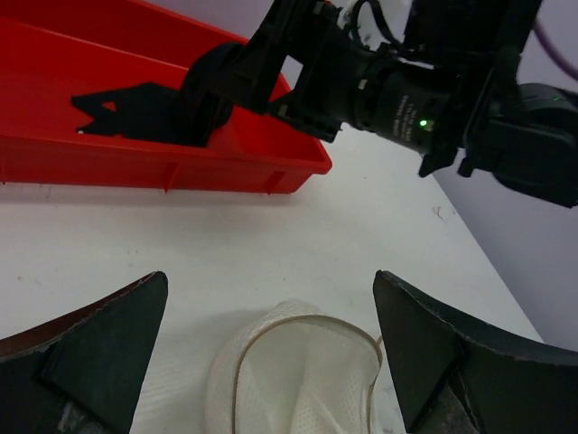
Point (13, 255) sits twenty-nine centimetres from the camera.
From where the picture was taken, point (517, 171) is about twenty-two centimetres away.
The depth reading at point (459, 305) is fifty-nine centimetres.
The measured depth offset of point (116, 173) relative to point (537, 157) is fourteen centimetres.
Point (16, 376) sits six centimetres from the camera.
